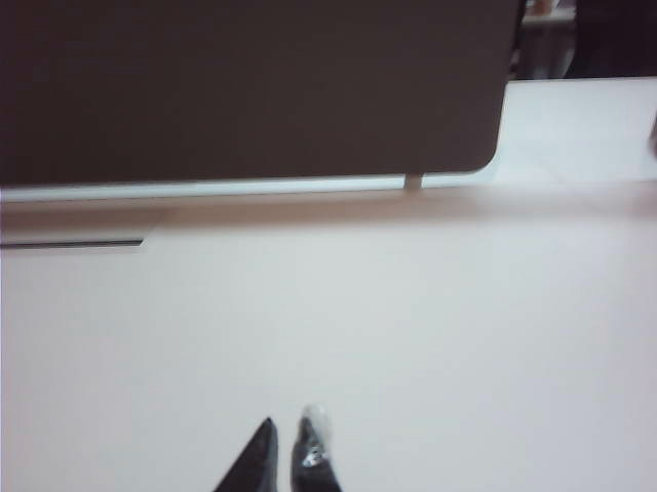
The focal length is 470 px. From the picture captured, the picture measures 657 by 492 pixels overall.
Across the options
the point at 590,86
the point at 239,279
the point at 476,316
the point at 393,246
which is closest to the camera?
the point at 476,316

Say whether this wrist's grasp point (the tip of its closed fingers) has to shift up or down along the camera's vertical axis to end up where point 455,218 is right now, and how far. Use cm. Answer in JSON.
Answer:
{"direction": "up", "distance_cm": 6.7}

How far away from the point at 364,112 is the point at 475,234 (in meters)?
0.194

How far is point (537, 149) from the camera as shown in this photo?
76.1 cm

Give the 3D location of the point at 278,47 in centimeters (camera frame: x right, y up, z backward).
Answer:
(-6.2, 21.9, -52.1)

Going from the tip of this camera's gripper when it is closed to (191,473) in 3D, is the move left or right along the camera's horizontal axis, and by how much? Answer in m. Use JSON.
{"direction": "left", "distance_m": 0.073}

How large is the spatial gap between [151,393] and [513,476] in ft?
0.771

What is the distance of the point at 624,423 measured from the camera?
11.28 inches

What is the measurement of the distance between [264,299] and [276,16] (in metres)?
0.308

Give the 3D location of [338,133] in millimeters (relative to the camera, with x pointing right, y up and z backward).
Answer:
(5, 136, -573)

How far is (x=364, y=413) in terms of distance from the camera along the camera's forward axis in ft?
0.985

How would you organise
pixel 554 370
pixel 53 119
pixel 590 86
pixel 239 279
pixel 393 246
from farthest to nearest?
pixel 590 86, pixel 53 119, pixel 393 246, pixel 239 279, pixel 554 370

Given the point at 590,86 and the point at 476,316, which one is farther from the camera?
the point at 590,86

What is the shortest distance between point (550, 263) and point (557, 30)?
3.378 m

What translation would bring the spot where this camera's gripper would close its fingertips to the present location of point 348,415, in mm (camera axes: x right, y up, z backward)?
(18, -73, -204)

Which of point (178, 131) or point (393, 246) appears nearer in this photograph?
point (393, 246)

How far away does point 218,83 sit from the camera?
21.37 inches

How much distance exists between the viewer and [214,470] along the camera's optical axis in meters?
0.268

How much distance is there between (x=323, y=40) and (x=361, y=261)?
251 mm

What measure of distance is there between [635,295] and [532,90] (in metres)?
0.900

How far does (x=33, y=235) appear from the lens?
547 mm

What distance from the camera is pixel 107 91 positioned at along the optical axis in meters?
0.551

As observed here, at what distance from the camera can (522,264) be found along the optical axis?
0.451 metres

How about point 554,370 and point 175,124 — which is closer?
point 554,370

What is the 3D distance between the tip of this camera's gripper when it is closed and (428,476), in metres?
0.198

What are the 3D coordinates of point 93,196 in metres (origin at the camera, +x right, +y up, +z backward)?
(-0.329, 0.066, -0.641)

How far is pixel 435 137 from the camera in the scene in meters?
0.575
